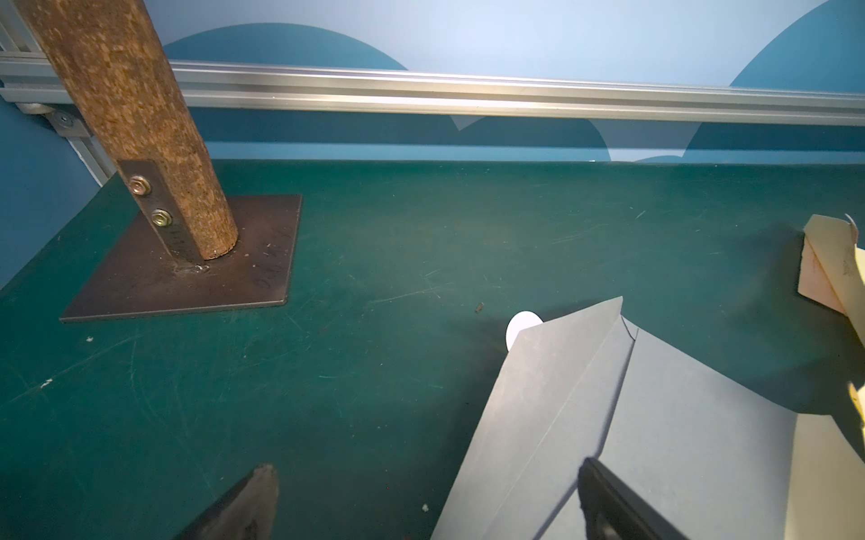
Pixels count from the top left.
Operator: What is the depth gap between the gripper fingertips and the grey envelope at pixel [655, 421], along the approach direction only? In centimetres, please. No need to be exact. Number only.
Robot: 7
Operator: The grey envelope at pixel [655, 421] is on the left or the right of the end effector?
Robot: right
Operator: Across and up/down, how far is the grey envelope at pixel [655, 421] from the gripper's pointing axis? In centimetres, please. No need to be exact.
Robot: right by 14, down by 6
